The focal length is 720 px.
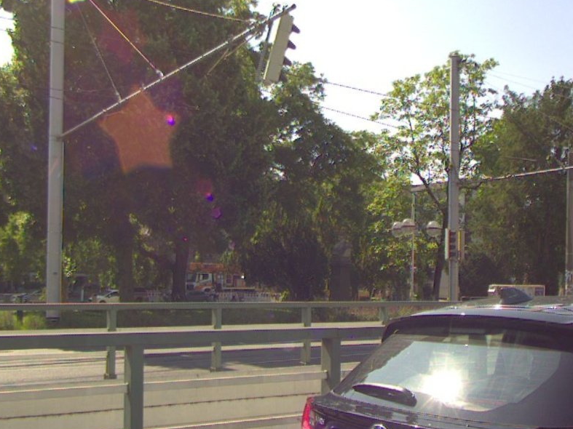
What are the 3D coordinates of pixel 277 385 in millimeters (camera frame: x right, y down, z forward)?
(-38, 654, 2803)

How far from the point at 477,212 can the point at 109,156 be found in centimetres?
2248

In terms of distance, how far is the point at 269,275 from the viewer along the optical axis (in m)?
52.2

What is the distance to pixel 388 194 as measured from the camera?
175 feet

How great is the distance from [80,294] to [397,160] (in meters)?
31.8

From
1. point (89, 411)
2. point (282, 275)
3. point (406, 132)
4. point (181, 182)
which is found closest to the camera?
point (89, 411)

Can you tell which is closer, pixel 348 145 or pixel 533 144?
pixel 533 144

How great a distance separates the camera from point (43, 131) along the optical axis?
71.2 feet

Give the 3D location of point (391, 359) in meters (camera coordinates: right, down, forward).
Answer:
(0.33, 0.44, 2.26)

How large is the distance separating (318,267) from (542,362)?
157 ft

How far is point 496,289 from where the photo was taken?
30310mm

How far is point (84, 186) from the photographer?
74.4 ft

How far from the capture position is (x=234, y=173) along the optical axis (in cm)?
2446

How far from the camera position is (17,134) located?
21560 mm

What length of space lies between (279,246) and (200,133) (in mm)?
29287

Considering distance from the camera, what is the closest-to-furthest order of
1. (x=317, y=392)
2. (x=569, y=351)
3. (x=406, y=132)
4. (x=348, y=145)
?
1. (x=569, y=351)
2. (x=317, y=392)
3. (x=348, y=145)
4. (x=406, y=132)

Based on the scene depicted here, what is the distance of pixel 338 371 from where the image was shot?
8.11 ft

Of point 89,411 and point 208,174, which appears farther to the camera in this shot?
point 208,174

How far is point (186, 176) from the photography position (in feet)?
77.6

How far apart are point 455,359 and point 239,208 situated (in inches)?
881

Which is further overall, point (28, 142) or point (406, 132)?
point (406, 132)

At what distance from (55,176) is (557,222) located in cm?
2762

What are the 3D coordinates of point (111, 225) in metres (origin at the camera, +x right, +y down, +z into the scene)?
(-6.43, 0.39, 26.08)
